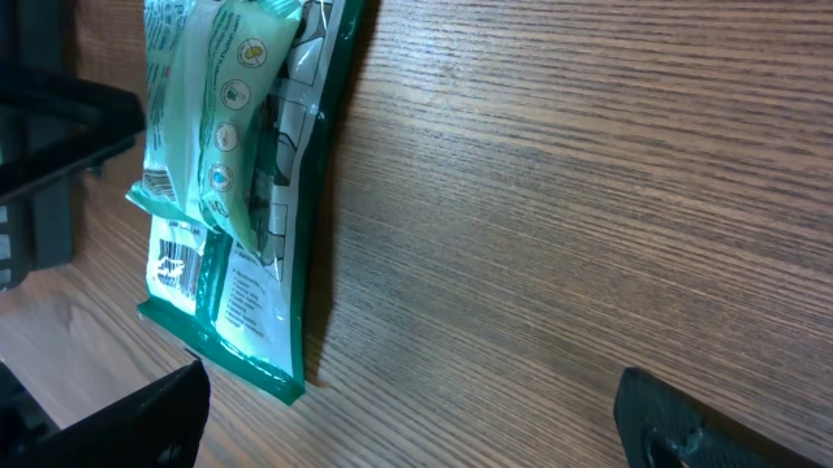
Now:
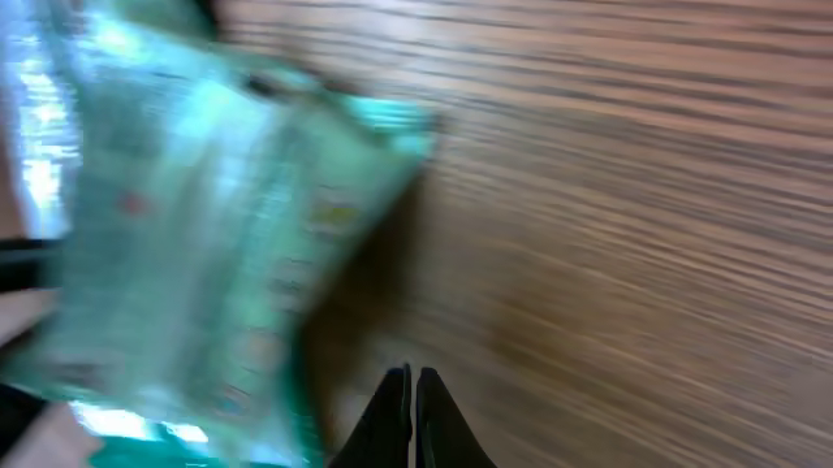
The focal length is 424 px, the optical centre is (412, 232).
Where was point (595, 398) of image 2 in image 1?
[525, 309]
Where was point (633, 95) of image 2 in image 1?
[537, 136]
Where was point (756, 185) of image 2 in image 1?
[597, 183]
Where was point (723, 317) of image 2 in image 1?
[586, 255]
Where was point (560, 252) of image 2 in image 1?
[503, 223]
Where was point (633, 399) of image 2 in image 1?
[545, 307]
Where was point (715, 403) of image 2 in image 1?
[586, 305]
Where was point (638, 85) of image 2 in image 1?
[540, 130]
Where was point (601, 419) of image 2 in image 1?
[529, 322]
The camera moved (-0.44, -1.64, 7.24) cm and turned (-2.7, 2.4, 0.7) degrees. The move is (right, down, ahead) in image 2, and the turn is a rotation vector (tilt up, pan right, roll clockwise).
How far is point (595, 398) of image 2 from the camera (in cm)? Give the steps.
Match in image 1: (525, 309)
Lens distortion: small
Without the rotation = (525, 309) rotated by (2.7, -2.4, -0.7) degrees = (506, 287)
Parallax in y = 287 − 398 = -111 px
Pixels from centre = 287 − 232 = 55 px
Depth = (focal length × move down − pixels from centre × move ahead) ÷ parallax = (424 × (-1.64) − 55 × 7.24) ÷ (-111) = (-695.36 − 398.2) ÷ (-111) = -1093.56 ÷ (-111) = 9.9 cm
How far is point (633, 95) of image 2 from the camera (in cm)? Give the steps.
Match in image 1: (537, 136)
Lens distortion: small
Without the rotation = (537, 136) rotated by (2.7, -2.4, -0.7) degrees = (518, 115)
Parallax in x = 518 − 633 = -115 px
Pixels from centre = 518 − 412 = 106 px
Depth = (focal length × move right − pixels from centre × move ahead) ÷ parallax = (424 × (-0.44) − 106 × 7.24) ÷ (-115) = (-186.56 − 767.44) ÷ (-115) = -954 ÷ (-115) = 8.3 cm
